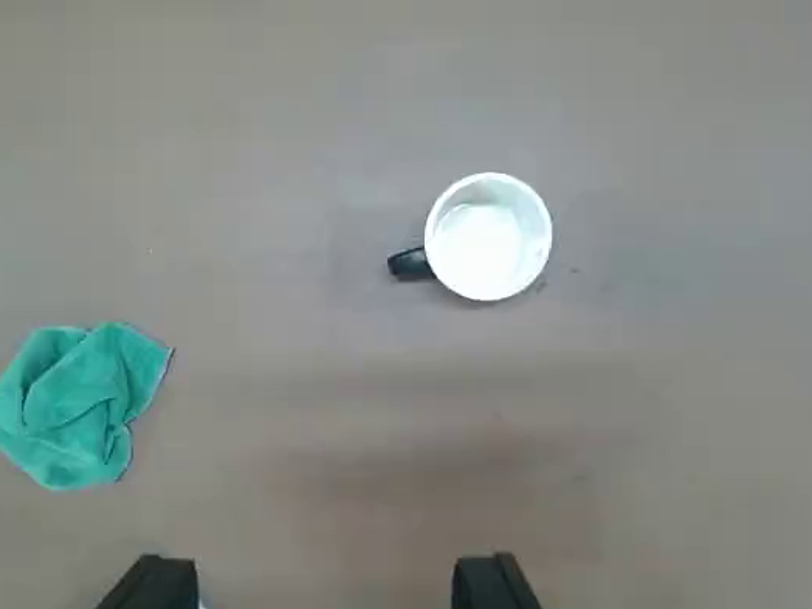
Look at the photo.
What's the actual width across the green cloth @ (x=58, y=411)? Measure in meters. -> It measures about 0.12 meters.
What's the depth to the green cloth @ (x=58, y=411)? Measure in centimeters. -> About 52 centimeters from the camera.
